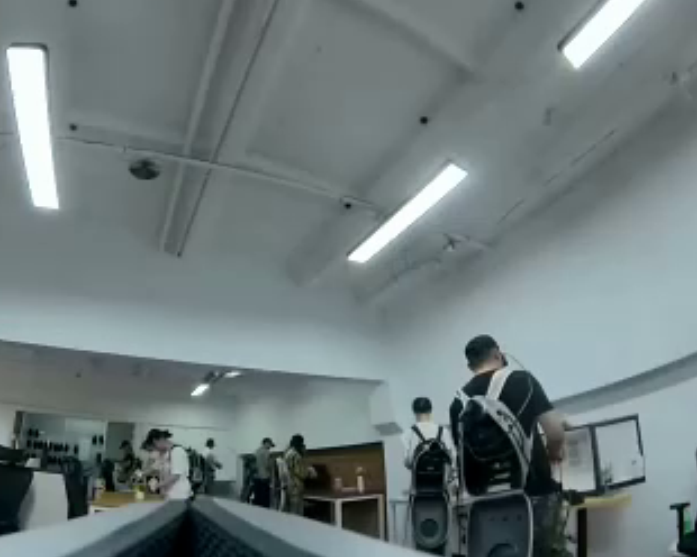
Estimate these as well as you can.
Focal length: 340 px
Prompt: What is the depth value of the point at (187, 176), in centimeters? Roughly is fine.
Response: Roughly 269 cm.

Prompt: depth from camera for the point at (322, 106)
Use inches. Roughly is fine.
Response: 99 in, roughly.

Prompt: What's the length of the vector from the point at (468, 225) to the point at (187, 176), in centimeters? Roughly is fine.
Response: Close to 275 cm.

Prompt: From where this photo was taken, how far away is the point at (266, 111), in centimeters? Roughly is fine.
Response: The depth is 243 cm.

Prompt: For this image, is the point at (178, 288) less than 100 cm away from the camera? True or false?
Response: False.

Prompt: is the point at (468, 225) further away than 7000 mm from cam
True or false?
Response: False.

